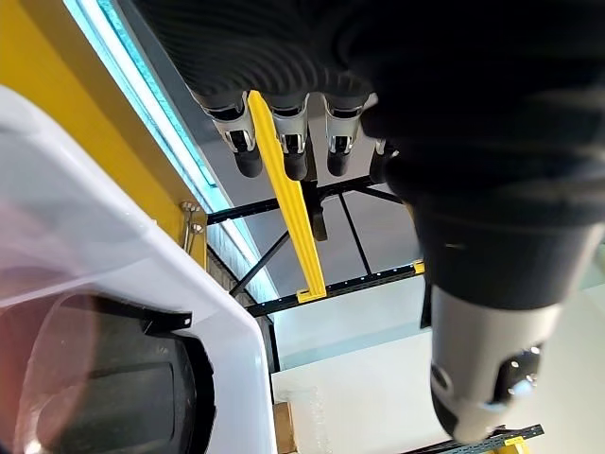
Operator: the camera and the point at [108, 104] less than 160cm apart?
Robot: yes
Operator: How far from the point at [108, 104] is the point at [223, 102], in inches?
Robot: That's roughly 28.5in.
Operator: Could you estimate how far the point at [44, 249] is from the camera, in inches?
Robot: Estimated at 6.9in.
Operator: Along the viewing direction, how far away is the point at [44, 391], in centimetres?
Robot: I'd say 18.0cm.
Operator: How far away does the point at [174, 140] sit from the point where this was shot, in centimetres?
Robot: Close to 127.3cm.
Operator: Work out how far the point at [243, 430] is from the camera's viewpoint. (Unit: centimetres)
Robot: The point at [243, 430] sits about 36.7cm away.
